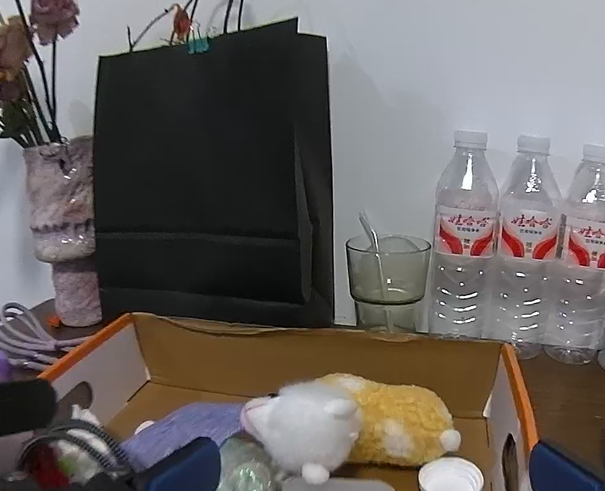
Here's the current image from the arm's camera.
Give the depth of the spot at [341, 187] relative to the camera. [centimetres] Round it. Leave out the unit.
53
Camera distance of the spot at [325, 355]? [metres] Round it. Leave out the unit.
0.36
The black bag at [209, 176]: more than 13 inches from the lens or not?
yes
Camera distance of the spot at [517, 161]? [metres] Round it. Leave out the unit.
0.43
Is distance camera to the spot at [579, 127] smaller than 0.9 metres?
yes
